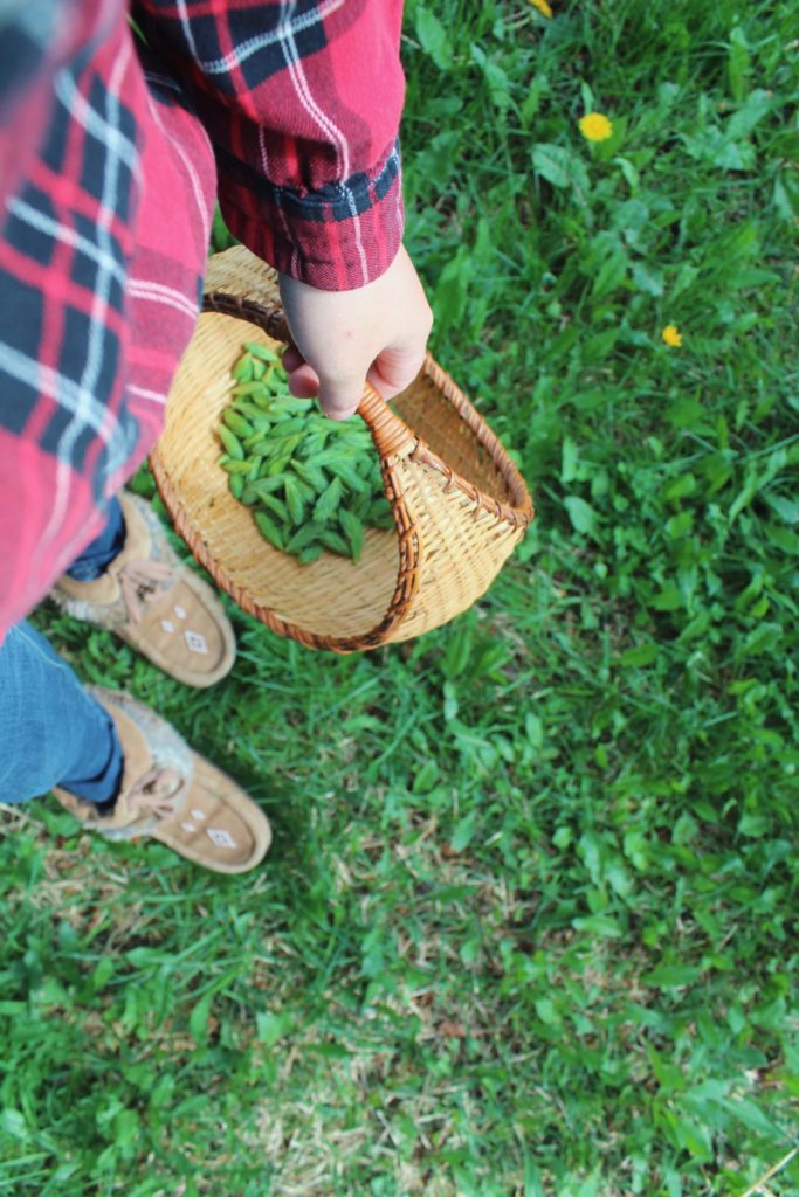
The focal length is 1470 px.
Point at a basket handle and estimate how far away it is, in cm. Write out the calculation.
Pixel: (280, 332)
Edges: (209, 291), (413, 449)
Span in the image = √((413 - 209)² + (449 - 291)²) = 258 px
True span ≈ 17.2 cm
Depth = focal length × true span / span in the image = 1470 × 17.2 / 258 = 98.0 cm
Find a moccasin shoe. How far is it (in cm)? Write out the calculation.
Pixel: (172, 796)
Edges: (87, 689), (259, 860)
Span in the image = √((259 - 87)² + (860 - 689)²) = 243 px
True span ≈ 20.6 cm
Depth = focal length × true span / span in the image = 1470 × 20.6 / 243 = 124.6 cm
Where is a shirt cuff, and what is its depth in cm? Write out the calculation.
Pixel: (317, 222)
Edges: (221, 208), (401, 233)
Span in the image = √((401 - 221)² + (233 - 208)²) = 182 px
True span ≈ 10.0 cm
Depth = focal length × true span / span in the image = 1470 × 10.0 / 182 = 80.8 cm
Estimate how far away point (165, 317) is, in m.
0.713
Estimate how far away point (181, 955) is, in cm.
122.9
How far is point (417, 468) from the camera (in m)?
0.999
